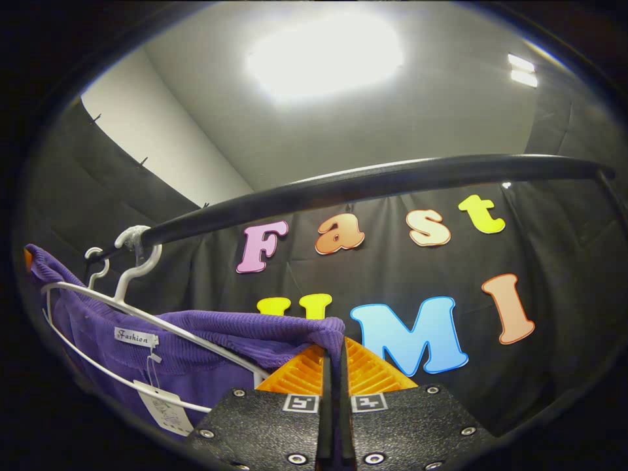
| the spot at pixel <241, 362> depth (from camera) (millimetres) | 126 |
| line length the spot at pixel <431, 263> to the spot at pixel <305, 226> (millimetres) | 624 |
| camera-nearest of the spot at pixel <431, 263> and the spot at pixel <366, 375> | spot at pixel <366, 375> |
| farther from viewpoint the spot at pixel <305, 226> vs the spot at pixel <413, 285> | spot at pixel <305, 226> |
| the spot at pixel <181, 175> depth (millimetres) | 1739 |
